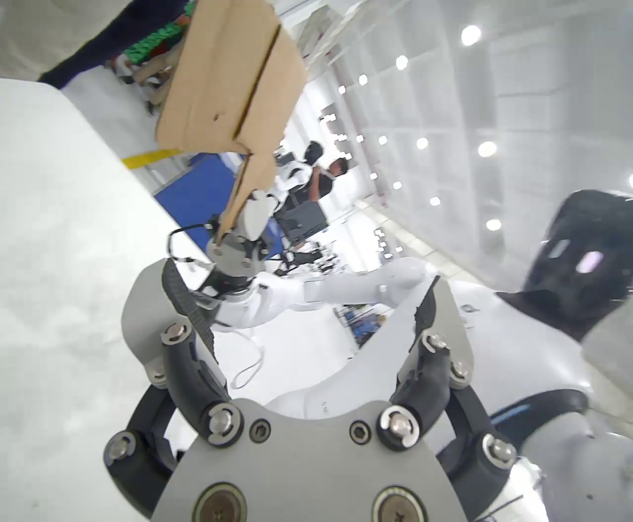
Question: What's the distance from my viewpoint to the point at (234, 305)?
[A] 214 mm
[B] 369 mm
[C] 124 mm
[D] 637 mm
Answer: B

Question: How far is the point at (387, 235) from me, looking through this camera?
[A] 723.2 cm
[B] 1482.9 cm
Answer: A

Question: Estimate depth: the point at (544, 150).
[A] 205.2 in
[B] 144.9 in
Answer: B

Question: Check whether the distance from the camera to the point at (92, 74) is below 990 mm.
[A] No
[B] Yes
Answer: A

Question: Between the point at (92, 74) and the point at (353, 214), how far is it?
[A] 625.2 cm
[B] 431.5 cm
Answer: A

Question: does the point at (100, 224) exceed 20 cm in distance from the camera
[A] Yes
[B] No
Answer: A

